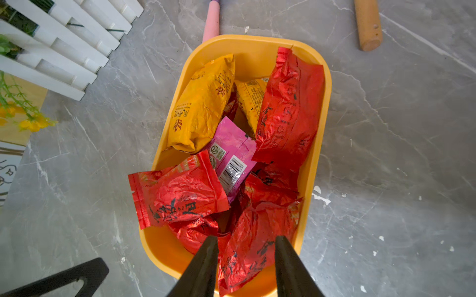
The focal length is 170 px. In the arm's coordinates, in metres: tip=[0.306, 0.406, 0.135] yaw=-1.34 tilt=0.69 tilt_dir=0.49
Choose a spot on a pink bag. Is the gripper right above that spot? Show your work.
Pink bag: at (229, 156)
Spot straight below the gripper: (252, 230)
Offset right in the picture ≈ -0.026 m
Offset up in the picture ≈ 0.056 m
Picture right, in the arm's axes = (cos(yaw), sin(yaw)) = (cos(-1.34), sin(-1.34)) = (0.229, -0.973)
Picture up, in the arm's axes = (-sin(yaw), cos(yaw)) = (0.973, 0.229)
Move = offset right × picture right + offset up × picture up = -0.026 × (0.229, -0.973) + 0.056 × (0.973, 0.229) = (0.049, 0.038) m
Goal = tip + move = (0.306, 0.406) + (0.049, 0.038) = (0.355, 0.444) m
Distance to move = √(0.049² + 0.038²) = 0.062 m
Lined up (within 0.02 m)? 0.062 ≥ 0.02, so no
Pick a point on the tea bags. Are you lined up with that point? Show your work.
Tea bags: at (281, 113)
Spot straight below the gripper: (252, 230)
Offset right in the picture ≈ 0.023 m
Offset up in the picture ≈ 0.085 m
Picture right, in the arm's axes = (cos(yaw), sin(yaw)) = (cos(-1.34), sin(-1.34)) = (0.229, -0.973)
Picture up, in the arm's axes = (-sin(yaw), cos(yaw)) = (0.973, 0.229)
Move = offset right × picture right + offset up × picture up = 0.023 × (0.229, -0.973) + 0.085 × (0.973, 0.229) = (0.088, -0.003) m
Goal = tip + move = (0.306, 0.406) + (0.088, -0.003) = (0.394, 0.403) m
Distance to move = √(0.088² + (-0.003)²) = 0.088 m
Lined up (within 0.02 m)? 0.088 ≥ 0.02, so no
